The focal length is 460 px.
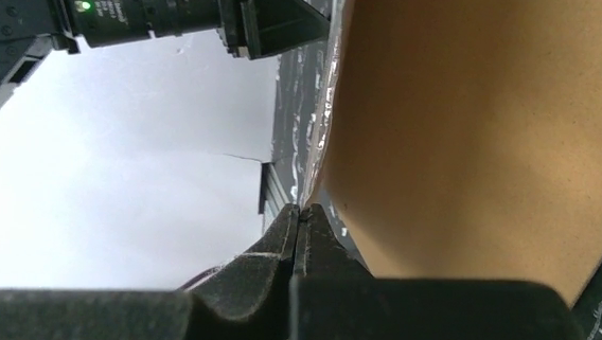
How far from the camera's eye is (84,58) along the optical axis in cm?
56.1

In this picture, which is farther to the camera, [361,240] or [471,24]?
[361,240]

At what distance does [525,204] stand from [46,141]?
58.2cm

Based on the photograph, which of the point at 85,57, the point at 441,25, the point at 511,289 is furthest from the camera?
the point at 85,57

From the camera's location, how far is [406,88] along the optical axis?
0.973 feet

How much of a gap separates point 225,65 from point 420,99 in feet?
1.265

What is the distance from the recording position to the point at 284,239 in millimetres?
108

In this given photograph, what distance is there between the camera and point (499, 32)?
0.694 ft

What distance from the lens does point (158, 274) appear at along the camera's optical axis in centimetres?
75.2

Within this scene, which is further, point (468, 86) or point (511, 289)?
point (468, 86)

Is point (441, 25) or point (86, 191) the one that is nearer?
point (441, 25)

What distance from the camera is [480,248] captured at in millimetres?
236

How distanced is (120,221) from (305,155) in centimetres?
32.7

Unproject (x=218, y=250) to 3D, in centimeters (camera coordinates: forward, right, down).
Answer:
(76.3, -13.3, 13.1)

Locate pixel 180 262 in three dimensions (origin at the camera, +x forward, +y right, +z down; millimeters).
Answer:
(752, -192, 148)

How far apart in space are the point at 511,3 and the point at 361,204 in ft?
0.679

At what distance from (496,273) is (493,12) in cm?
12.9

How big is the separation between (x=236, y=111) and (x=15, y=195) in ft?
1.018

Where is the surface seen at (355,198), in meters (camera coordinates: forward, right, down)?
(0.387, 0.046, 0.024)

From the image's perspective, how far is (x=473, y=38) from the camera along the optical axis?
0.753ft

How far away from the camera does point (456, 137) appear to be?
24.9 centimetres

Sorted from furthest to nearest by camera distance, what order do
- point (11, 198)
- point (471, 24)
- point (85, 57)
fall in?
1. point (11, 198)
2. point (85, 57)
3. point (471, 24)

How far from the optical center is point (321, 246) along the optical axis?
10.3 centimetres
